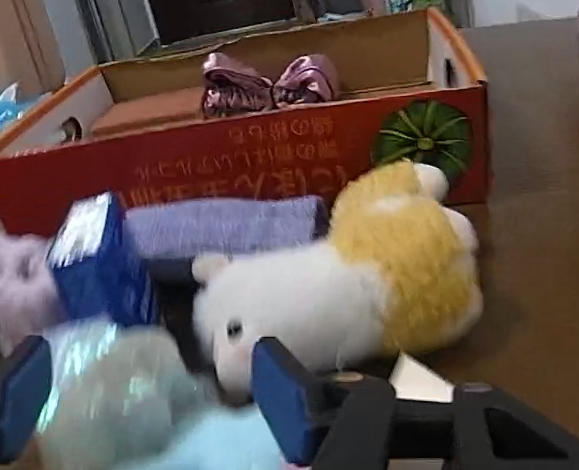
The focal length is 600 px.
The estimated distance from the light blue plush at (x=207, y=464) to the spot at (x=125, y=175) is 22.3 cm.
The estimated distance from the spot at (x=548, y=10) to the spot at (x=350, y=453) is 144.6 cm.
The estimated distance from the orange cardboard box at (x=231, y=152) to the blue carton at (x=103, y=268) is 13.7 cm.
The estimated distance from the spot at (x=525, y=146) to the spot at (x=11, y=226) is 36.3 cm.
The estimated distance from the spot at (x=560, y=403) to the spot at (x=294, y=133) is 19.7 cm.
From the camera's viewpoint, the closer of the blue carton at (x=103, y=268) and the light blue plush at (x=207, y=464) is the light blue plush.
Between the orange cardboard box at (x=231, y=152) and the spot at (x=560, y=403), the one lying at greater depth is the orange cardboard box at (x=231, y=152).
The depth of the spot at (x=11, y=226) is 38.5 cm.
